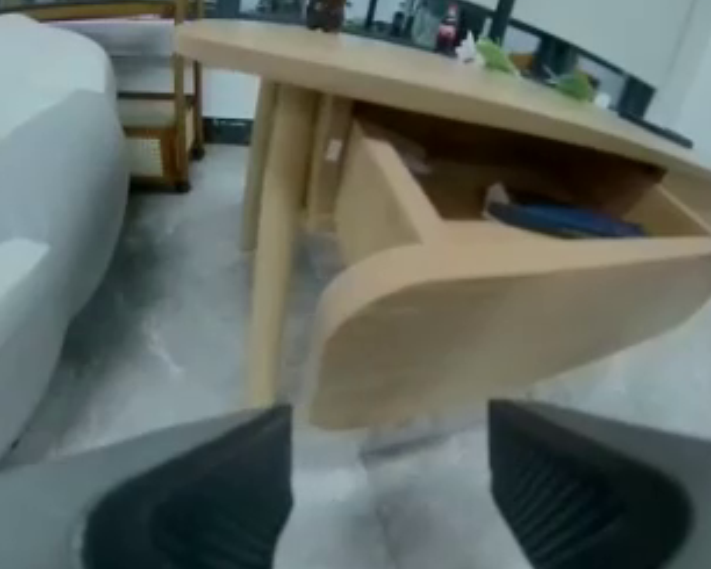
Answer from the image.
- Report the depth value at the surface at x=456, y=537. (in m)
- Maybe 0.381 m.
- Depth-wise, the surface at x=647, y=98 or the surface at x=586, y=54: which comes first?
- Closer: the surface at x=586, y=54
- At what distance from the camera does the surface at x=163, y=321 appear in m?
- Somewhere near 0.545 m.
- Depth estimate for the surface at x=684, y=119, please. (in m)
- I'd estimate 1.559 m.
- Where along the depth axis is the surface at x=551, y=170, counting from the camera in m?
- Close to 0.401 m.
